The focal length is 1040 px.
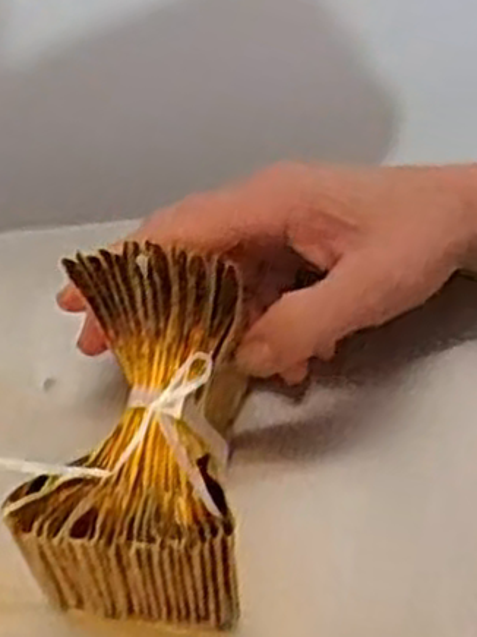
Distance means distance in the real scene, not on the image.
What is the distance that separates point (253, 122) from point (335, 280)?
0.49m

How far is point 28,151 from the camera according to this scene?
845mm

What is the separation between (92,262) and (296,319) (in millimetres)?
74

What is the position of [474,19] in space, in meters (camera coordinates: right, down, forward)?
(0.173, -0.218, 0.734)

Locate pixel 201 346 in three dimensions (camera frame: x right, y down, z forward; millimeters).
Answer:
(-12, 9, 365)

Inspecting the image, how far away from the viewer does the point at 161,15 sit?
0.73 m

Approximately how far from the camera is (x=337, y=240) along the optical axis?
1.236ft

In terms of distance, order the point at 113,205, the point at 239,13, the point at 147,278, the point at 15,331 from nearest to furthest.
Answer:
the point at 147,278
the point at 15,331
the point at 239,13
the point at 113,205

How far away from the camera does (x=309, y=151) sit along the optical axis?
864 millimetres

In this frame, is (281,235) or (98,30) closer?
(281,235)

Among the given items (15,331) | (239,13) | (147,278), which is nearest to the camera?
(147,278)

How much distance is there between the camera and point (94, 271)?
35.9 cm

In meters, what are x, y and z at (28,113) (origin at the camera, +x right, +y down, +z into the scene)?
(-0.162, -0.158, 0.813)

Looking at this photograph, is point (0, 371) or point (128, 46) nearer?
point (0, 371)

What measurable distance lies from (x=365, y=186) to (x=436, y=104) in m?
0.47

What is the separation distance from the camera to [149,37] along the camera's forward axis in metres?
0.75

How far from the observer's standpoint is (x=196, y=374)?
0.36 m

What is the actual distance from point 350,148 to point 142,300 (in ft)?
1.74

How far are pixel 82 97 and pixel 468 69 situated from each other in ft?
0.99

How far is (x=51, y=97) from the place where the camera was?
80.2cm

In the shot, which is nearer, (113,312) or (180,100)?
(113,312)

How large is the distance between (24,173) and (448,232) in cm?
54.9

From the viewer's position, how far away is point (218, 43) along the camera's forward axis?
762 mm
